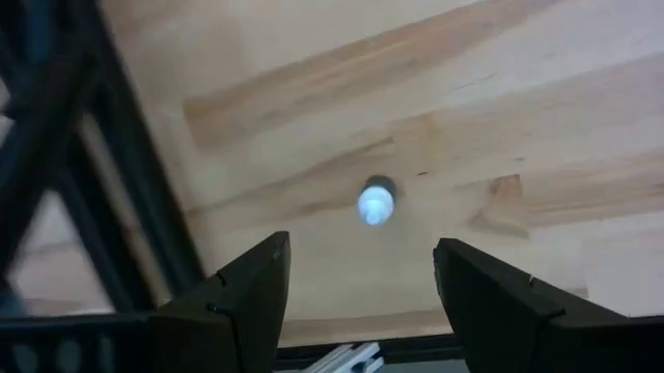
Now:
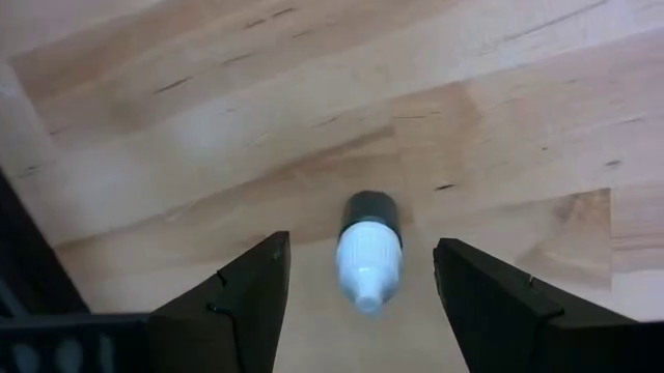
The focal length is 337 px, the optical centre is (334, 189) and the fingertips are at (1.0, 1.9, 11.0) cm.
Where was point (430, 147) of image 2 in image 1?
[414, 150]
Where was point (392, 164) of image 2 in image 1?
[392, 159]
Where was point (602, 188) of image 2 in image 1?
[514, 174]
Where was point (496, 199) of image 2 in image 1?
[453, 181]
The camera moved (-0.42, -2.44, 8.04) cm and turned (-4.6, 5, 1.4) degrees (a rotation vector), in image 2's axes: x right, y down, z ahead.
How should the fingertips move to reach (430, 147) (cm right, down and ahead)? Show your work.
Same point in image 1: (414, 150)
Lens distortion: small
With the camera's turn undone = (414, 150) rotated by (4.6, -5, -1.4) degrees = (383, 122)
Shift in x = 383 − 430 = -47 px
Pixels from centre = 383 − 334 = 49 px
Depth = (focal length × move right − pixels from centre × move ahead) / shift = (337 × (-0.42) − 49 × 8.04) / (-47) = (-141.54 − 393.96) / (-47) = -535.5 / (-47) = 11.4 cm
Right of the camera = (x − centre x) × depth / focal length = (430 − 334) × 11.4 / 337 = 3.2 cm
Down from the camera = (y − centre y) × depth / focal length = (147 − 189) × 11.4 / 337 = -1.4 cm
From the fingertips = (right, down, depth) − fingertips = (3.2, -1.4, 11.4) − (1.0, 1.9, 11.0) = (2.2, -3.3, 0.4) cm
Would closing now pinch that exact spot? no
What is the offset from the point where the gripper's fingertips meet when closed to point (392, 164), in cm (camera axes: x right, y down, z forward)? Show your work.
Same point in image 1: (392, 159)
Lens distortion: small
With the camera's turn undone = (392, 159) rotated by (4.6, -5, -1.4) degrees = (361, 131)
Shift in y = 131 − 164 = -33 px
Pixels from centre = 131 − 189 = -58 px
Depth = (focal length × move down − pixels from centre × move ahead) / shift = (337 × (-2.44) − (-58) × 8.04) / (-33) = (-822.28 − (-466.32)) / (-33) = -355.96 / (-33) = 10.8 cm
Right of the camera = (x − centre x) × depth / focal length = (392 − 334) × 10.8 / 337 = 1.9 cm
Down from the camera = (y − centre y) × depth / focal length = (164 − 189) × 10.8 / 337 = -0.8 cm
From the fingertips = (right, down, depth) − fingertips = (1.9, -0.8, 10.8) − (1.0, 1.9, 11.0) = (0.9, -2.7, -0.2) cm
Would closing now pinch that exact spot? no
